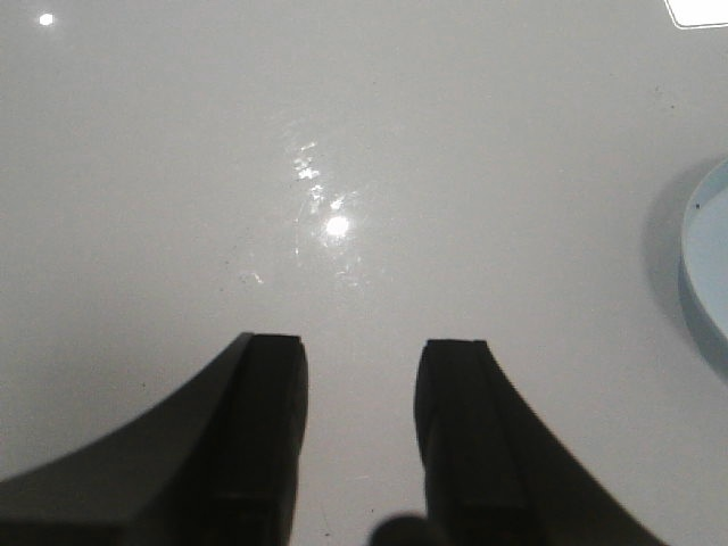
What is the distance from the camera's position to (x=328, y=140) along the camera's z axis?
0.43 metres

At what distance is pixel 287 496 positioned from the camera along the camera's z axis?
0.08 meters

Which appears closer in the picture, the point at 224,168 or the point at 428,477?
the point at 428,477

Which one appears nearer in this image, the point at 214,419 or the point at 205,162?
the point at 214,419

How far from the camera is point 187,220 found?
405 mm

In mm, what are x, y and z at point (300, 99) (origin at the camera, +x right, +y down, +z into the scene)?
(-52, -120, 451)

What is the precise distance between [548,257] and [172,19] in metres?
0.39

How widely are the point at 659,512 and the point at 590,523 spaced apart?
29.0cm

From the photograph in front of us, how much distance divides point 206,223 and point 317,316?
0.11m

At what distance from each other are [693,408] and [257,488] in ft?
1.07

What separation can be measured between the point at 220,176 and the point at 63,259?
12.3 centimetres

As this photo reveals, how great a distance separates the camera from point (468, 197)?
15.71 inches

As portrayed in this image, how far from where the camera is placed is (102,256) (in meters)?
0.40

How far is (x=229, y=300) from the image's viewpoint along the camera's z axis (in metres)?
0.37

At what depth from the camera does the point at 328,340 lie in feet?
1.17

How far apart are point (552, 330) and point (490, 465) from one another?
11.44 inches

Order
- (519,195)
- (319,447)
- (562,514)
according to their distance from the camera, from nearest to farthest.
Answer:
(562,514), (319,447), (519,195)

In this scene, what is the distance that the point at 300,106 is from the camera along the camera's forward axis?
17.62 inches

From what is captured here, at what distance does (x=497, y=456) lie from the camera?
0.08 m

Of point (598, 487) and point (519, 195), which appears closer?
point (598, 487)

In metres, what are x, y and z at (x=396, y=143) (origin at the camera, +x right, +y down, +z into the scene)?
(0.024, -0.079, 0.425)

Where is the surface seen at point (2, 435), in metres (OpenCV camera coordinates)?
(-0.221, 0.114, 0.343)

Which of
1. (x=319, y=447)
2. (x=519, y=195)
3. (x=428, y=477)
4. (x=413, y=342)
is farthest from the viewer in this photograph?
(x=519, y=195)
